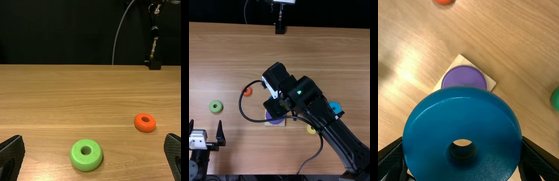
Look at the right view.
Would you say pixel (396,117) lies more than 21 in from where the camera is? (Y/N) N.
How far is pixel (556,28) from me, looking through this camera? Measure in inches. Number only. 10.5
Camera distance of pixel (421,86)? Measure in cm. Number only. 28.0
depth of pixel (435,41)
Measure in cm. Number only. 26.6
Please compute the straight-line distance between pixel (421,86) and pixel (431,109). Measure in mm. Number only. 223
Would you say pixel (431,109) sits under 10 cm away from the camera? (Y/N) Y.
